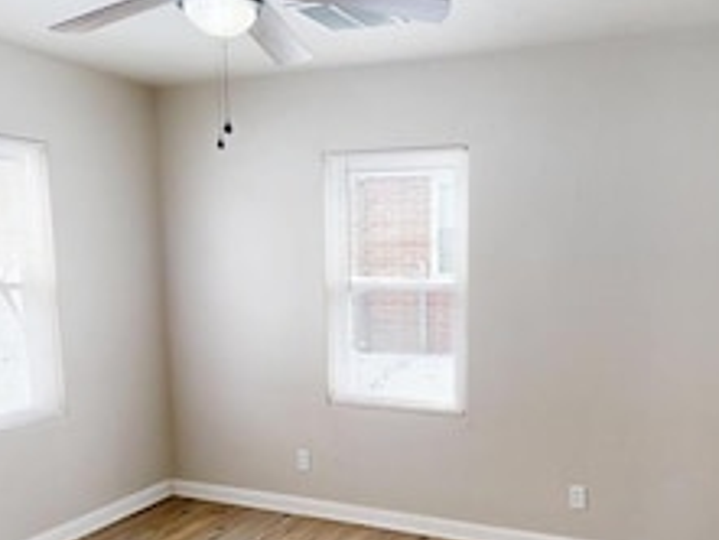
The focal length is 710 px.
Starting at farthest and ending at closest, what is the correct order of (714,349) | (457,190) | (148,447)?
(148,447) → (457,190) → (714,349)

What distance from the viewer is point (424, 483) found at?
3.61 meters

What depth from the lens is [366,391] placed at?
12.6ft

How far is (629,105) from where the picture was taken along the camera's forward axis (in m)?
3.09

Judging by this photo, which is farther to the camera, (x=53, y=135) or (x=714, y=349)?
(x=53, y=135)

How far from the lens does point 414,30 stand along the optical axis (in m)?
3.06

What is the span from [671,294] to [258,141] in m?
2.28

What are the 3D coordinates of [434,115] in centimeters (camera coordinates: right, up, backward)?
(40, 73, -352)

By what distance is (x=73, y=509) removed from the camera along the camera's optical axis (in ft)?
12.3

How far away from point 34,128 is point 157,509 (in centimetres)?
214

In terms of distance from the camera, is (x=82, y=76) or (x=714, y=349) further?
(x=82, y=76)

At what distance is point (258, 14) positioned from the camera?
2.25 m

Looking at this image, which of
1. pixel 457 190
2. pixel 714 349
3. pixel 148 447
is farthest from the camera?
pixel 148 447

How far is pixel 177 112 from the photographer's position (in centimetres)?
421

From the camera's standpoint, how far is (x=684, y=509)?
2.99 m

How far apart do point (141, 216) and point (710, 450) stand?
3.23 meters

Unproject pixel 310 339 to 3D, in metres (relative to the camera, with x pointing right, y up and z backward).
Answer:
(-0.23, -0.41, -3.93)

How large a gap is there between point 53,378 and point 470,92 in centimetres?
250

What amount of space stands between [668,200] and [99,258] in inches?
113

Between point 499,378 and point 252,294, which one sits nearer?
point 499,378

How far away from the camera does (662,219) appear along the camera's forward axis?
119 inches

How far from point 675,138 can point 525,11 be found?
2.82ft

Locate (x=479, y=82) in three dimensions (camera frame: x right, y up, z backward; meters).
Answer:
(0.61, 0.86, -3.41)
